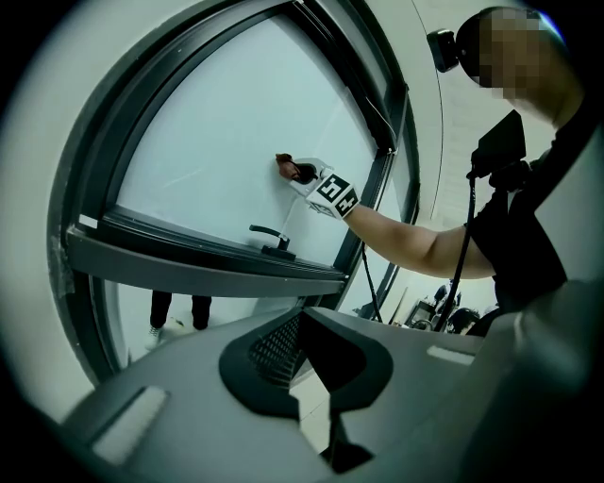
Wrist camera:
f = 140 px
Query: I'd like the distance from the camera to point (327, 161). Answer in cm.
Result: 47.7 centimetres
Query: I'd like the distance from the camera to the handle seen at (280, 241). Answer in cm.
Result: 39.8 centimetres
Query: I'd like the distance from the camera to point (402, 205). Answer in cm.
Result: 174.0 centimetres
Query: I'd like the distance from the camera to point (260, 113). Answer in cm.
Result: 27.9 centimetres
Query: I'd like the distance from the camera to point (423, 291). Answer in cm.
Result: 247.5 centimetres
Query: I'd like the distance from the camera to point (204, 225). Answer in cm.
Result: 29.0 centimetres
